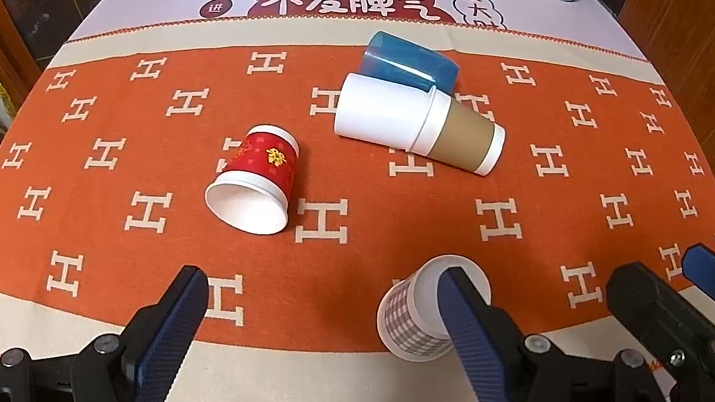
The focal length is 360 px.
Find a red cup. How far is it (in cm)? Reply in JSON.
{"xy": [246, 196], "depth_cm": 30.5}
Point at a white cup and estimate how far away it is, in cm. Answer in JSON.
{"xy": [378, 112], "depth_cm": 34.6}
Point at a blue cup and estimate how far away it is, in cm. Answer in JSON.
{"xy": [391, 59], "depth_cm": 38.6}
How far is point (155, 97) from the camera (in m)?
0.44
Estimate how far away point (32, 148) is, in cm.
39.2
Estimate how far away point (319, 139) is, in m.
0.39
